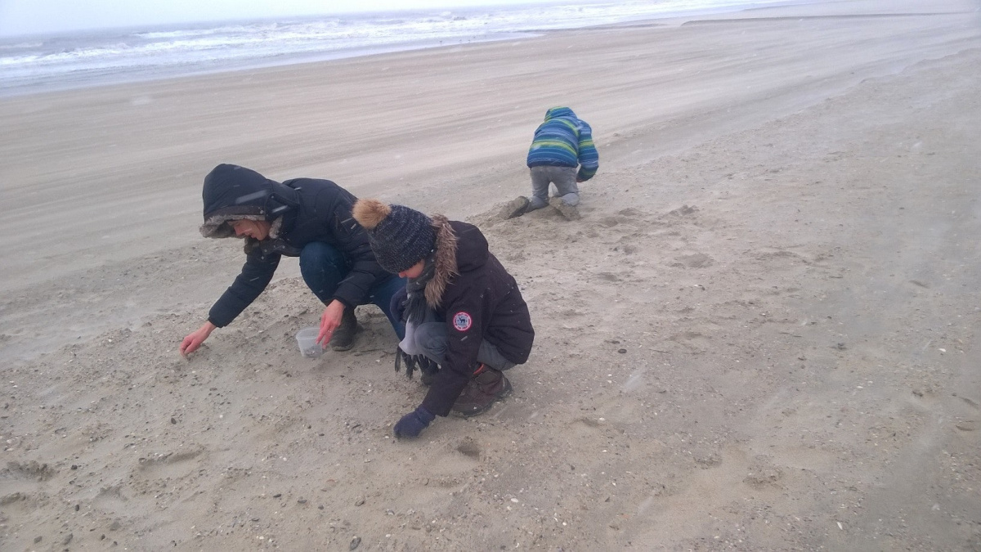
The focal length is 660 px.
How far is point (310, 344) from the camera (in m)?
3.967
